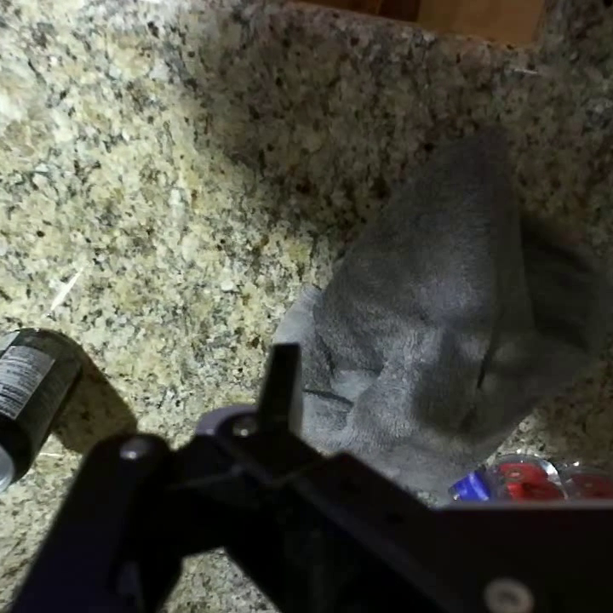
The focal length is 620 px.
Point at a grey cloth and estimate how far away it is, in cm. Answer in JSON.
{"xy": [454, 324], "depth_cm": 37.0}
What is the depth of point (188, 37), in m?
0.390
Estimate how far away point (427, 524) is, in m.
0.083
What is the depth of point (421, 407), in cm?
36.9
